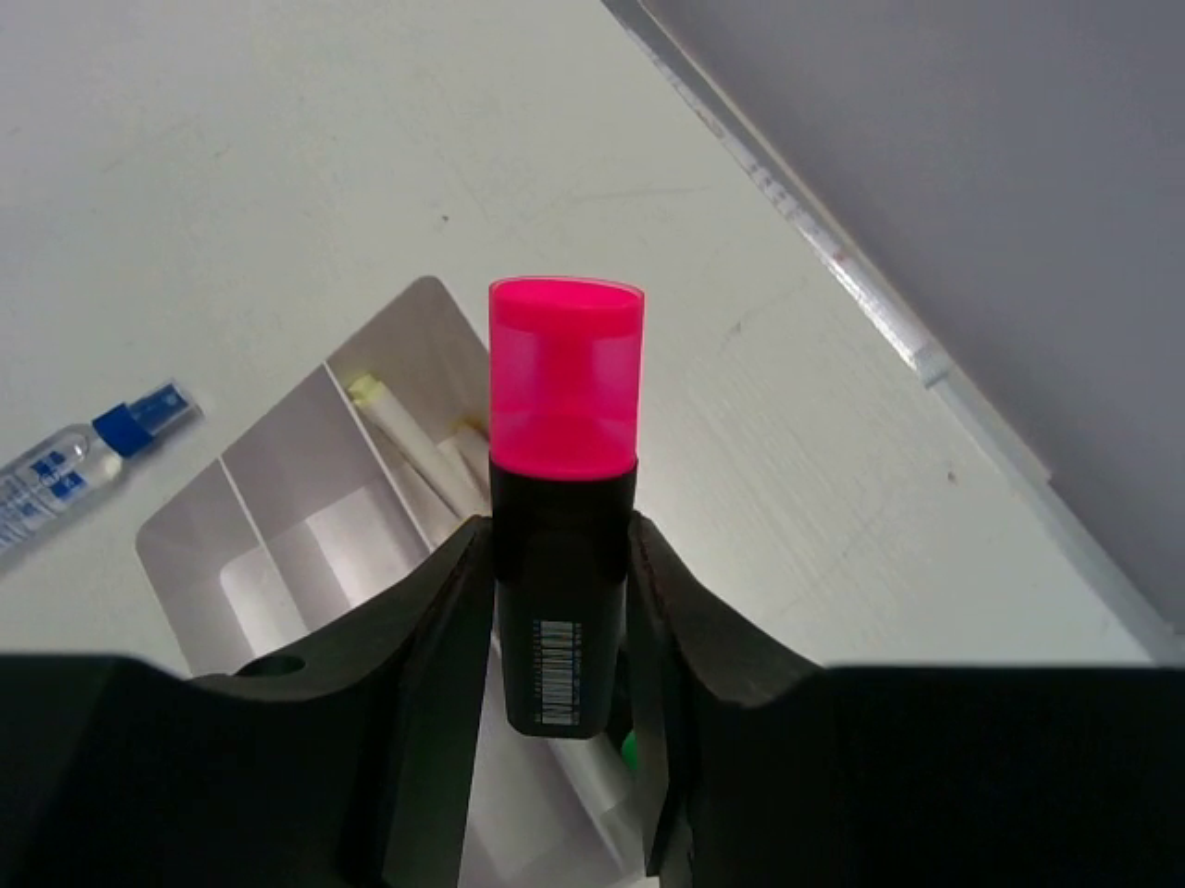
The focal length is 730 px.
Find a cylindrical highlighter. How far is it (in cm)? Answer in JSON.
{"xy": [565, 333], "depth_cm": 11.3}
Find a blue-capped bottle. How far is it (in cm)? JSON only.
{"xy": [76, 461], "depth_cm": 33.3}
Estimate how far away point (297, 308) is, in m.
0.39
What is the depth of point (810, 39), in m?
0.38
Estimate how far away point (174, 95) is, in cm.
43.1
